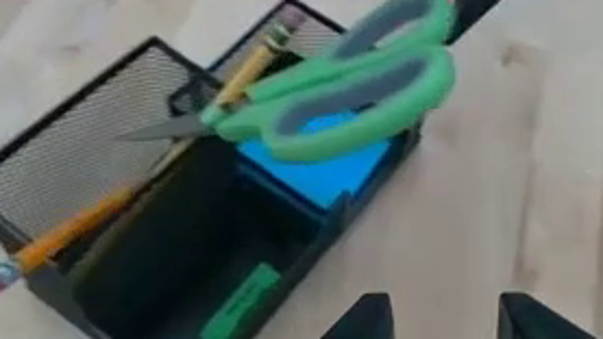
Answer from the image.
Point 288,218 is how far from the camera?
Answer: 37.3 centimetres.
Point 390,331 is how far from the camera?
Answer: 9.3 centimetres.
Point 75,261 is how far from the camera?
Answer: 27.9 centimetres.
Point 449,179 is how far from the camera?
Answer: 41.2 centimetres.
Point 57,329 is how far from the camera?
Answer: 35.1 centimetres.
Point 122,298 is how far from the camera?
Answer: 32.4 centimetres.
